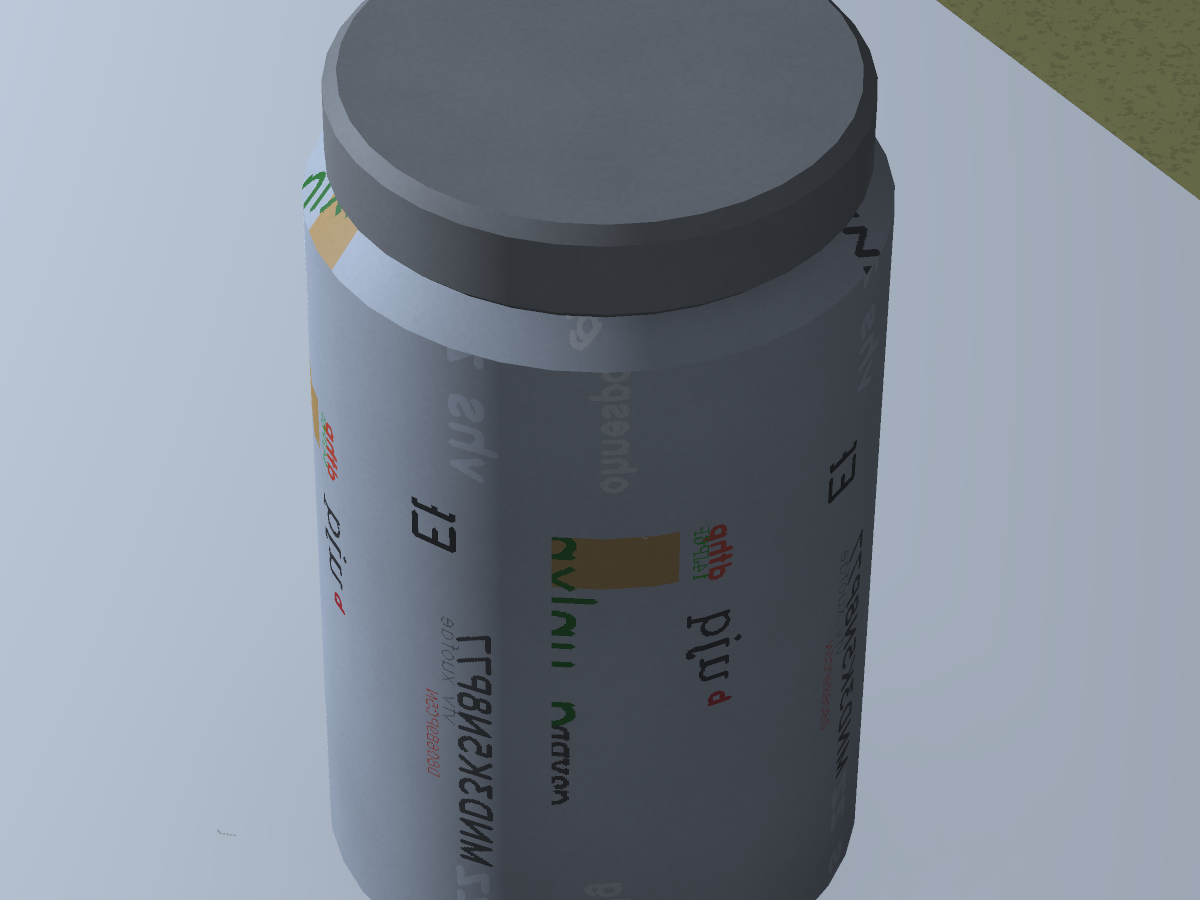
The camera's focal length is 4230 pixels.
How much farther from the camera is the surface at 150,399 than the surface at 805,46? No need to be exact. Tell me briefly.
17 centimetres farther.
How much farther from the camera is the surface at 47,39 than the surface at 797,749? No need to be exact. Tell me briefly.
21 centimetres farther.
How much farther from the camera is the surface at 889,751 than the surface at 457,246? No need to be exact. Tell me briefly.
12 centimetres farther.
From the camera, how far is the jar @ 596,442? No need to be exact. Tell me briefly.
Looks like 56 centimetres.
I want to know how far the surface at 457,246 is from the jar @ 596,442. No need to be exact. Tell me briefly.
Looks like 3 centimetres.
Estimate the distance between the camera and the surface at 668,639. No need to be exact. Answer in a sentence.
I'd estimate 58 centimetres.
